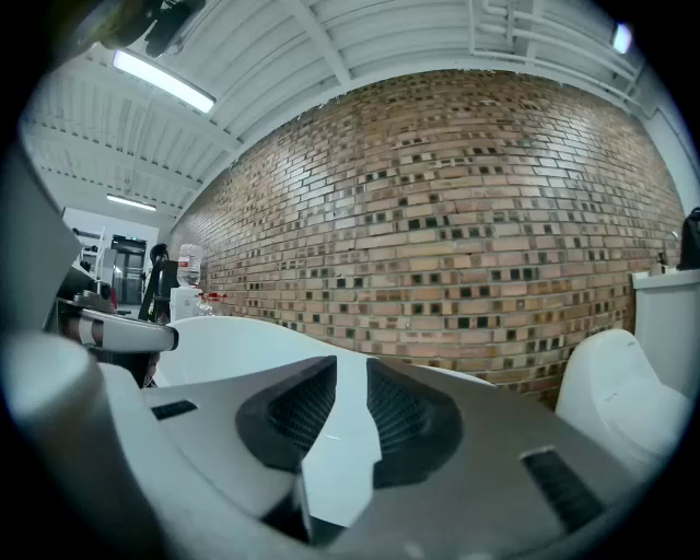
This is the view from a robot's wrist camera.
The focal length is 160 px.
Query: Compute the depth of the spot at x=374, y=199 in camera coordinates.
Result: 74.9 cm
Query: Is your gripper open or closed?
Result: Slightly open
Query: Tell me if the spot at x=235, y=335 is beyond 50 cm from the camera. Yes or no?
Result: Yes
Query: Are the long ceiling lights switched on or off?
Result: Switched on
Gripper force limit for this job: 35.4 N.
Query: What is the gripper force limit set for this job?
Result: The gripper force limit for this job is 35.4 N.
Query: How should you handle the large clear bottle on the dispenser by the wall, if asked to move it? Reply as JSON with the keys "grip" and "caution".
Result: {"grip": "hold it firmly around the body without squeezing hard", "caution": "it may be heavy with water, so keep it steady and avoid spills"}
